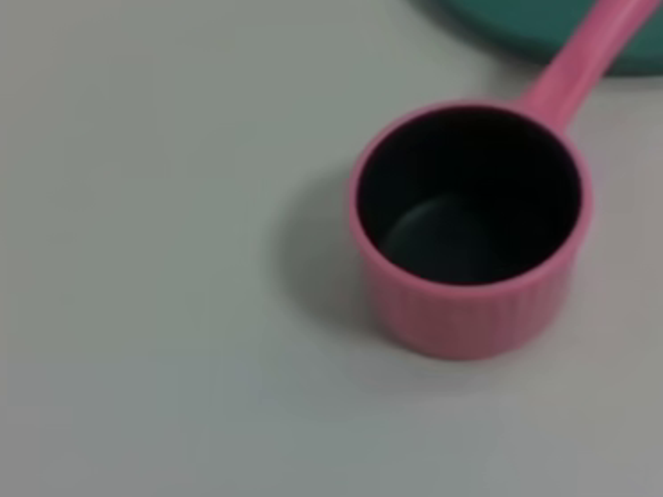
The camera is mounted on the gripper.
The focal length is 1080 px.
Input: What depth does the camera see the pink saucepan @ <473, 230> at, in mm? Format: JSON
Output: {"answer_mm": 440}
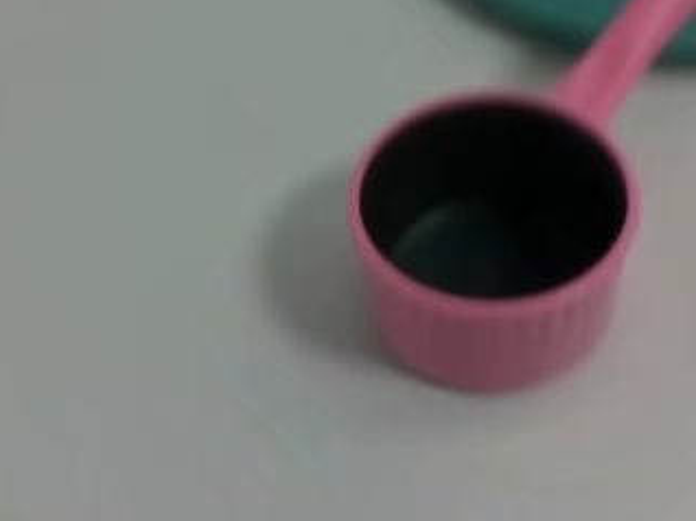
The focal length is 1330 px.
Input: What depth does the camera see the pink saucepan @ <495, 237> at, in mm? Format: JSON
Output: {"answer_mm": 466}
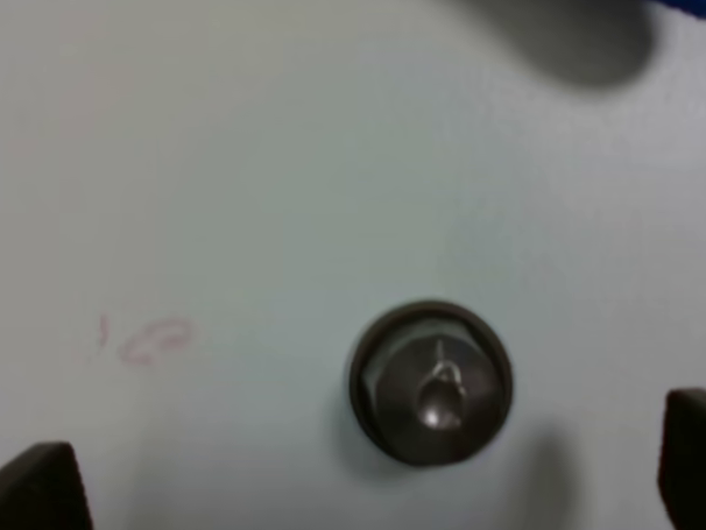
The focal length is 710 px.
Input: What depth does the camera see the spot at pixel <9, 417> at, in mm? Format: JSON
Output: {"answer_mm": 157}
